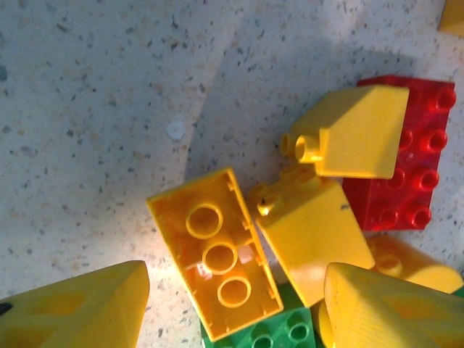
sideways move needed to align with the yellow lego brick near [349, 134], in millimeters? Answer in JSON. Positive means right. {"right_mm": 38}
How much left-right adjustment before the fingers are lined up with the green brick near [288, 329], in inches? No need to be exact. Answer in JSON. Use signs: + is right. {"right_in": 1}
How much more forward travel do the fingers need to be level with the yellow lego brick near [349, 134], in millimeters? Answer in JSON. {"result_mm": 24}
